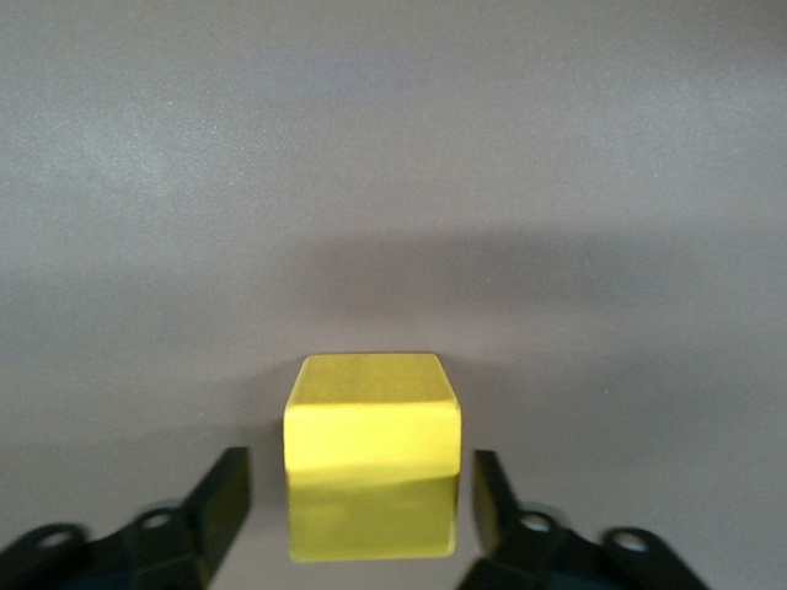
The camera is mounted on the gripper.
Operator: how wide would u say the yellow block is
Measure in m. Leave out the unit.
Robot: 0.049
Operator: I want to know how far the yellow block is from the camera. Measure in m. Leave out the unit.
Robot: 0.132
